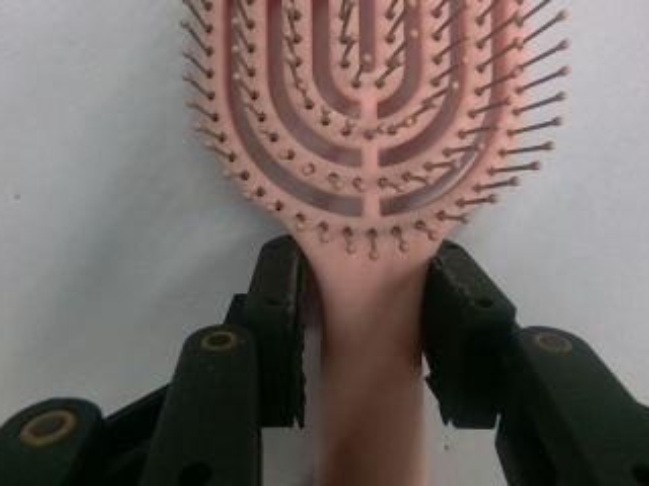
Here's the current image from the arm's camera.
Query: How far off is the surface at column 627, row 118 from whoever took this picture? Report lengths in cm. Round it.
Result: 10
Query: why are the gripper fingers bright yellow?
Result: they aren't, they're dark, nearly black
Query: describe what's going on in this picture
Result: a pink hairbrush with a vented head lies on a plain pale surface, bristles facing the camera. two dark gripper fingers reach in from the bottom, one on each side of its handle. the top of the brush is cut off by the edge of the photo.
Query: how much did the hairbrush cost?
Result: can't tell from the photo
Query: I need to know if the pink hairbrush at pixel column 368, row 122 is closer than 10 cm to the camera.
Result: yes
